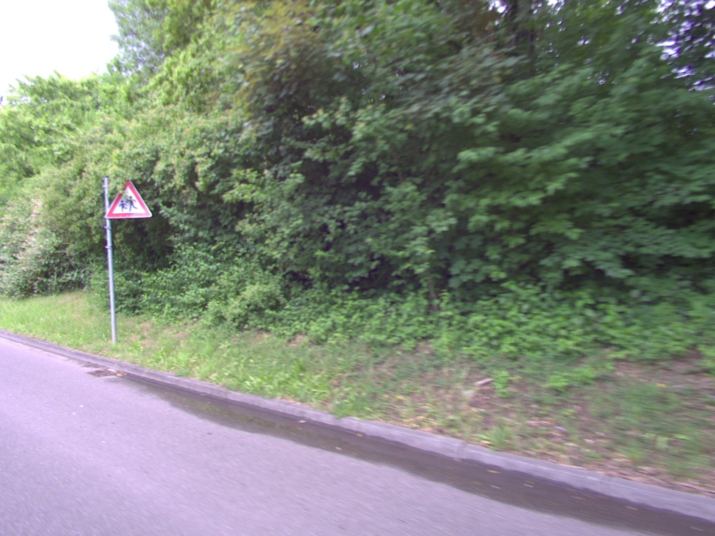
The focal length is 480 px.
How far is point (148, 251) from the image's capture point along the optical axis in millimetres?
11262

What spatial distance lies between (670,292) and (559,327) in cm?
118

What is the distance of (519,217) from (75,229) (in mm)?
12006

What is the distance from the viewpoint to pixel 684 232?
16.7 ft

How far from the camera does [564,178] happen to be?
4674mm

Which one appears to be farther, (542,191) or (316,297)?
(316,297)

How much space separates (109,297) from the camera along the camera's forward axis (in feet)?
36.4

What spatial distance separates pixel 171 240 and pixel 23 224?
33.4ft

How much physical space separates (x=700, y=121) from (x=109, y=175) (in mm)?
9110

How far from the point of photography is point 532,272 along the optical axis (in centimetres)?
577

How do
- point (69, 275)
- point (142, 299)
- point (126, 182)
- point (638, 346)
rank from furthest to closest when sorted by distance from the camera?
point (69, 275) → point (142, 299) → point (126, 182) → point (638, 346)

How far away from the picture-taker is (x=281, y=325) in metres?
7.23

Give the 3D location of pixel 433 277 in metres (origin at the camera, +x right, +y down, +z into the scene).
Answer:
(0.99, 0.13, 6.41)

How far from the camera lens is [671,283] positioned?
17.0 ft

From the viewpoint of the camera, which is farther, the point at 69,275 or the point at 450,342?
the point at 69,275

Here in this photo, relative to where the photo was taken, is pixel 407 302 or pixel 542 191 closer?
pixel 542 191

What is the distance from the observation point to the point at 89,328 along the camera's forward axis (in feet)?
32.4

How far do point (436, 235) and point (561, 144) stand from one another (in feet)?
5.25

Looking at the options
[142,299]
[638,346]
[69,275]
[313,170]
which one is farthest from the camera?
[69,275]

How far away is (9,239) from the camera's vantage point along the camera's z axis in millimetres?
17296

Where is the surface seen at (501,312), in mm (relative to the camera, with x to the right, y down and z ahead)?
(1636, 491, 5600)

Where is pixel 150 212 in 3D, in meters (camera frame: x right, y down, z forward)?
(-3.96, -1.04, 8.79)

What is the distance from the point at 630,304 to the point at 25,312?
1477 cm
